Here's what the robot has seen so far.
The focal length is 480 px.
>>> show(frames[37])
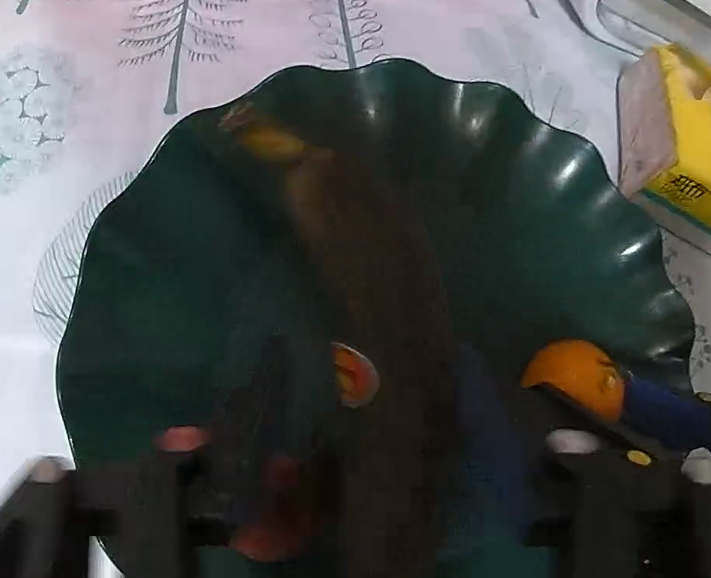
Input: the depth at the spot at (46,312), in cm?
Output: 15 centimeters
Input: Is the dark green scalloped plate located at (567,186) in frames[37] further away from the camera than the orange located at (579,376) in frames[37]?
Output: yes
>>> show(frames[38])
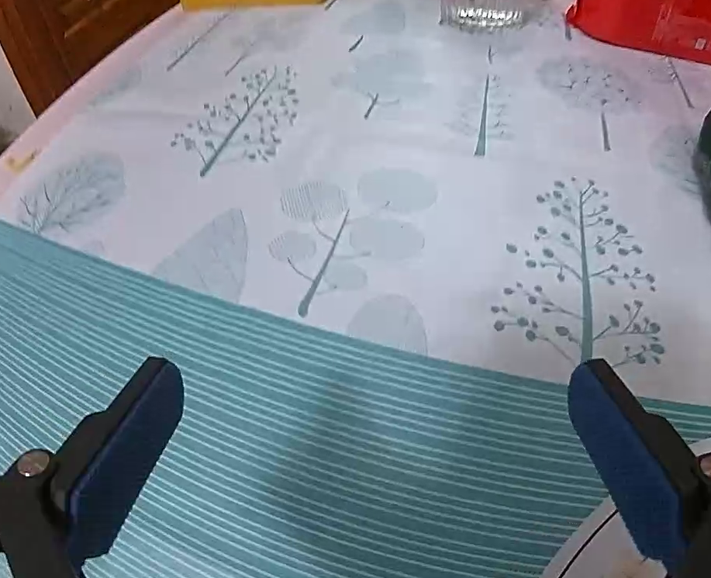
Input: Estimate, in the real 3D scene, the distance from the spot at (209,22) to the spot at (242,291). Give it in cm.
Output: 35 centimeters
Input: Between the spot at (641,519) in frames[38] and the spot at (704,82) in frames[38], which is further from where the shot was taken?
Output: the spot at (704,82) in frames[38]
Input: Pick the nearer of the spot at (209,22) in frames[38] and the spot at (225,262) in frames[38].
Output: the spot at (225,262) in frames[38]
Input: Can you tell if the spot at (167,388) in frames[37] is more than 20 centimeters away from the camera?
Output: no
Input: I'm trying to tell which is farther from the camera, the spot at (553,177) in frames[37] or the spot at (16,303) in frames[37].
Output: the spot at (553,177) in frames[37]
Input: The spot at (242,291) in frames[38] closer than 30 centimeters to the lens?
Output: yes
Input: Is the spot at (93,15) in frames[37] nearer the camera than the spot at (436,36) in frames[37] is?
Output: yes
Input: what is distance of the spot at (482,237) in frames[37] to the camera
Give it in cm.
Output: 19 centimeters
